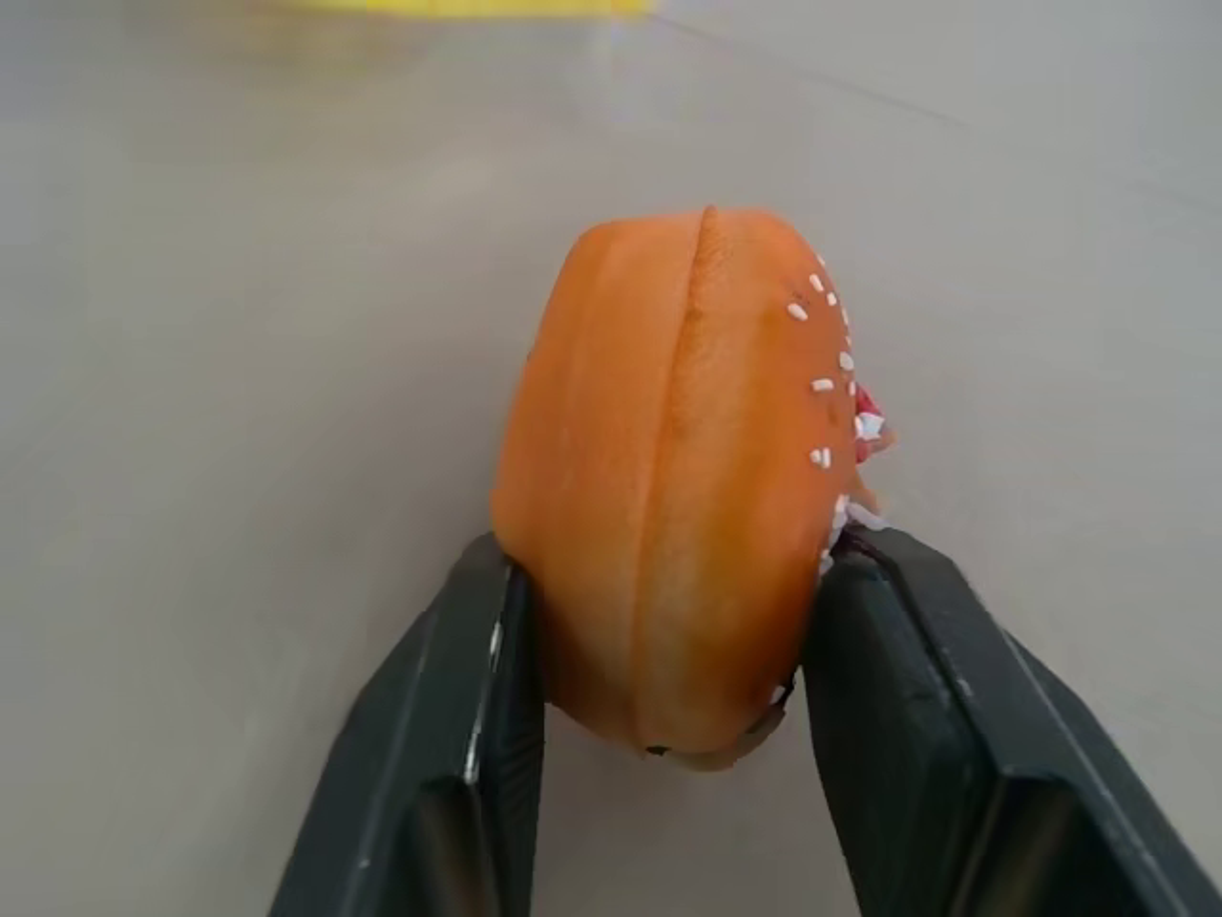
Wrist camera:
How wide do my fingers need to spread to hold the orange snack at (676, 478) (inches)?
Around 1.4 inches, I'd say.
